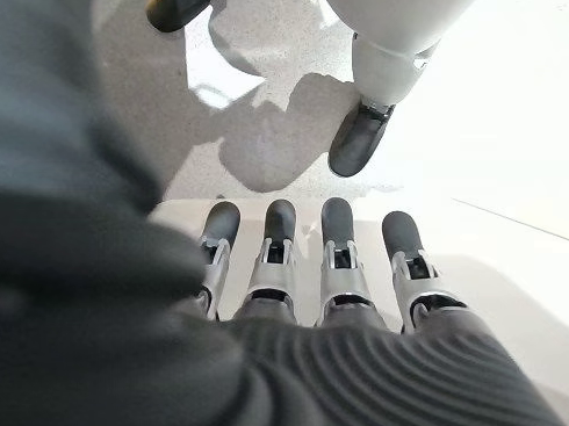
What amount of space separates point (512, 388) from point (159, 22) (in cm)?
64.1

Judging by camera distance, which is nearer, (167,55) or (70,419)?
(70,419)

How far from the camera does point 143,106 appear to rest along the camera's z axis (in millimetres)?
596

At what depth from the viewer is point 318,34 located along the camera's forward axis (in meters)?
0.546

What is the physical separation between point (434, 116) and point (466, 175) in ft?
0.358

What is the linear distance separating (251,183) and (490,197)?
39.1 centimetres

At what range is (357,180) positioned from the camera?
0.587 meters

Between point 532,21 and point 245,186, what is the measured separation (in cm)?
50.9

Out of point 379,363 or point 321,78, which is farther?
point 321,78

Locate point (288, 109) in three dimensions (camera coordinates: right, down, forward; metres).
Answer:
(0.006, -0.168, 0.565)

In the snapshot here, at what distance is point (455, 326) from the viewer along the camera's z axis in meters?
0.076

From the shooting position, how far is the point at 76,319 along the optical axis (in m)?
0.053

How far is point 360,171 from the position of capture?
58.2 cm

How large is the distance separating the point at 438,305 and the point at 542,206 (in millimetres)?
596

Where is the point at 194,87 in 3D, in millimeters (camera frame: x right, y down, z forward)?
(-150, -209, 581)

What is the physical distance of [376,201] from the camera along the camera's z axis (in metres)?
0.588

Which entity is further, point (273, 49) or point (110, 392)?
point (273, 49)

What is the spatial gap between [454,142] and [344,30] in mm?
249

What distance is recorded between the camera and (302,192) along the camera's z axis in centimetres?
57.4

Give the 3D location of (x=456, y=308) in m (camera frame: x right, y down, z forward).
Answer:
(0.042, 0.023, 0.084)

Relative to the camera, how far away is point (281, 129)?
57.0 centimetres
